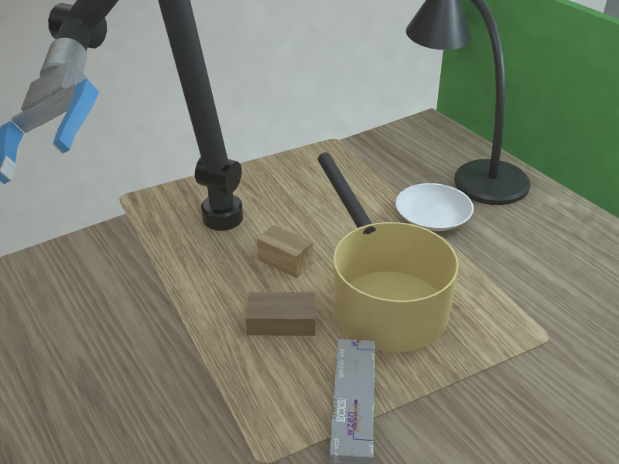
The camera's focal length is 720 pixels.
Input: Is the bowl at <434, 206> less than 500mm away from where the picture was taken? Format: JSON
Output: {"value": false}
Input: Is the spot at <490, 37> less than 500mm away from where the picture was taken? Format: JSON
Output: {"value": false}
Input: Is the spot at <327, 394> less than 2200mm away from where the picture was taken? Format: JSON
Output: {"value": true}
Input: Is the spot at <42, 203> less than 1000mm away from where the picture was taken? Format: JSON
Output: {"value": false}
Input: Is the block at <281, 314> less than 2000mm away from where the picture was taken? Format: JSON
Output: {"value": true}
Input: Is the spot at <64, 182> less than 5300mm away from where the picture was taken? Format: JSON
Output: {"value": true}
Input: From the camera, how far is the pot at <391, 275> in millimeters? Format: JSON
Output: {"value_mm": 1088}
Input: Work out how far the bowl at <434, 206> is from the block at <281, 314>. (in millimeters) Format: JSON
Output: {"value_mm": 387}
